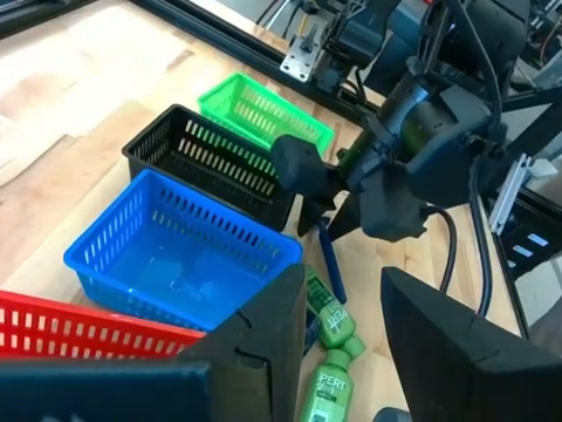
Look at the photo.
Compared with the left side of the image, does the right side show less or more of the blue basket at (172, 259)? less
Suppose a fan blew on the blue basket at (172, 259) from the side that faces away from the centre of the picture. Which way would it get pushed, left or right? right
